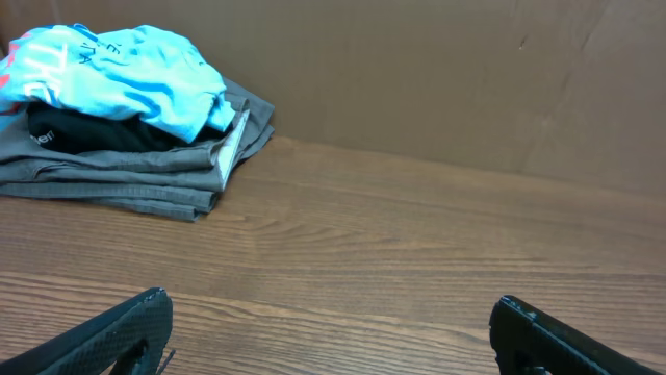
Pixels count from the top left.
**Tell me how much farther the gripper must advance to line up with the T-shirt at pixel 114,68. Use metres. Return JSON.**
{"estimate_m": 0.332}

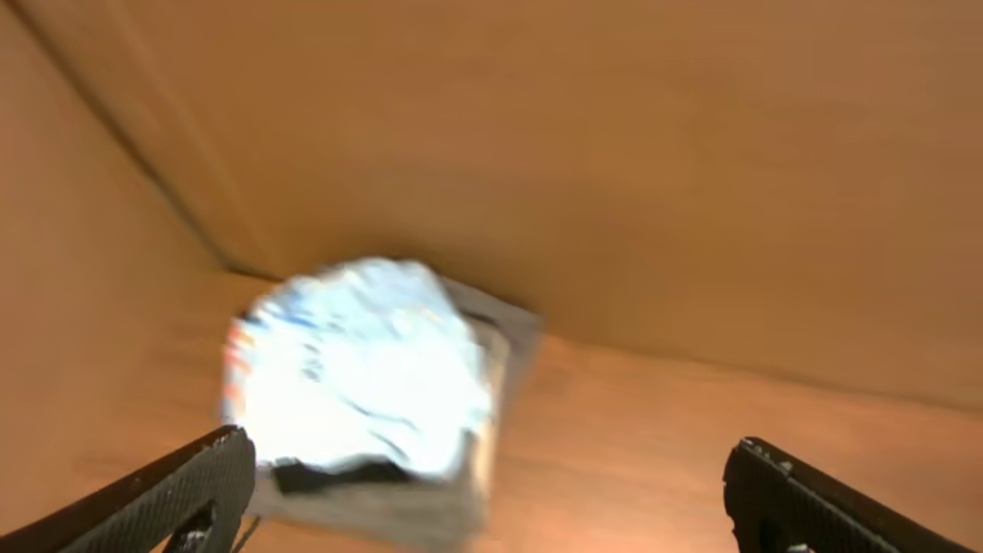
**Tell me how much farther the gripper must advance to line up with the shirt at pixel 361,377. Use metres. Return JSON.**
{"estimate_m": 0.305}

